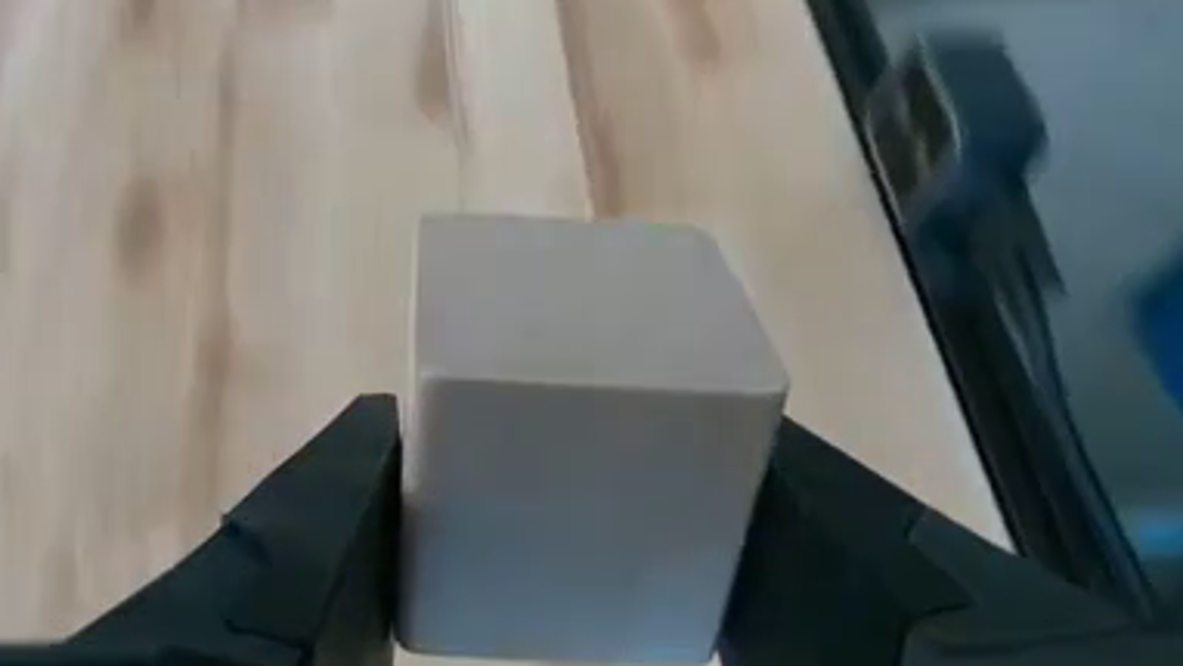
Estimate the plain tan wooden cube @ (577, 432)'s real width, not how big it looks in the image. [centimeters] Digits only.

2.9

